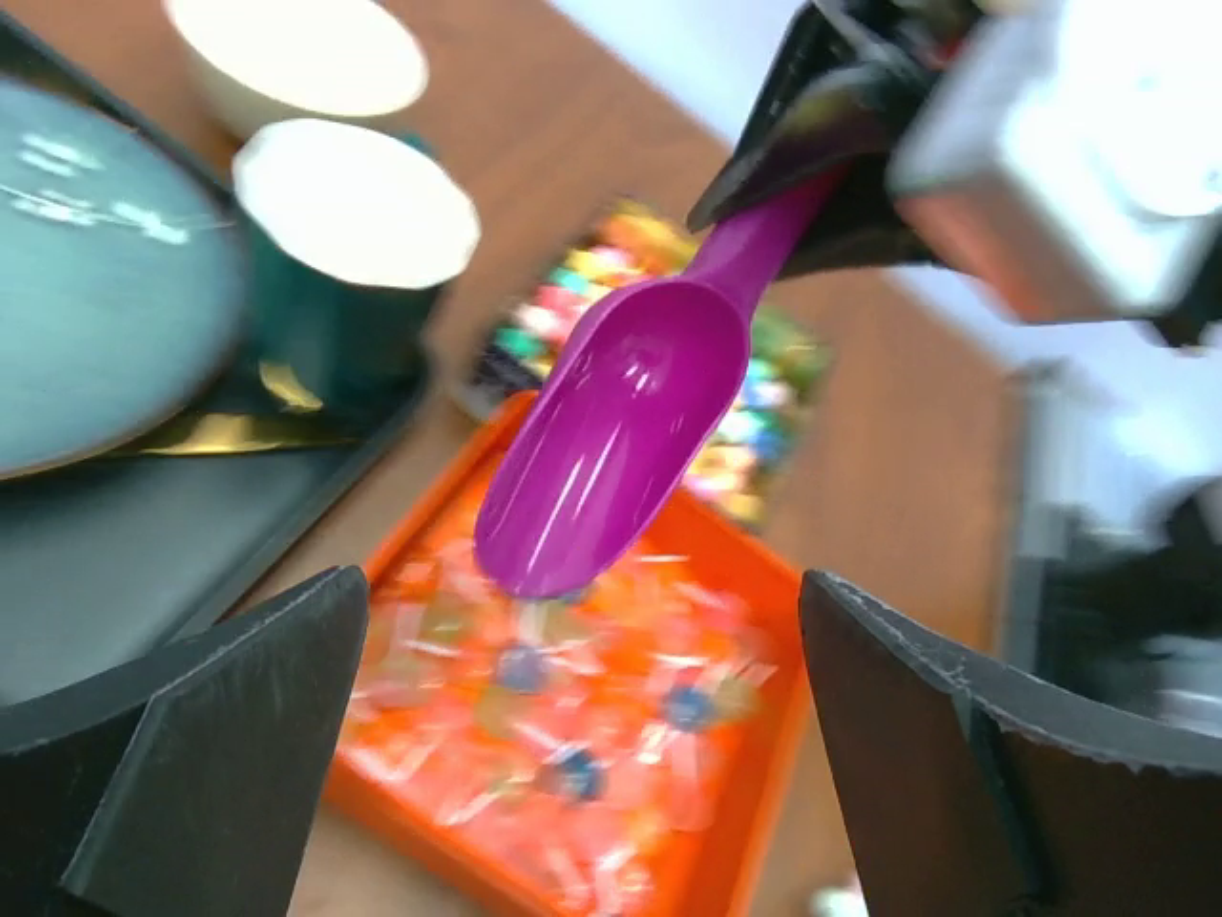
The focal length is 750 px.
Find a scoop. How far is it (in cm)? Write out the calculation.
Position in the image: (646, 377)
Endpoints: (528, 597), (734, 215)
Size in pixels = √((734 − 528)² + (597 − 215)²) = 434 px
Physical size ≈ 14.4 cm
Depth = focal length × physical size / size in pixels = 750 × 14.4 / 434 = 24.9 cm
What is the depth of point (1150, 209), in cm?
10.6
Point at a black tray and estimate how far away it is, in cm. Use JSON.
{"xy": [125, 553], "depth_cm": 28.5}
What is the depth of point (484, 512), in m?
0.24
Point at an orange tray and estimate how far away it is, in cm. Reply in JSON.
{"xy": [711, 870], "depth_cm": 30.5}
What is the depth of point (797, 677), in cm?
36.0
